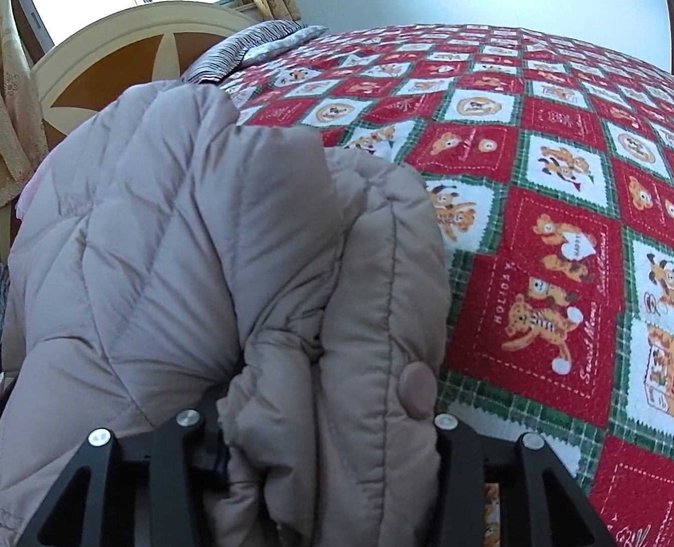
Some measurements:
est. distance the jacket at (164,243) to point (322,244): 0.06 metres
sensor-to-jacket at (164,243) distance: 0.10 metres
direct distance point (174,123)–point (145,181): 0.03 metres
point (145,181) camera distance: 0.10 metres
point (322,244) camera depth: 0.09 metres
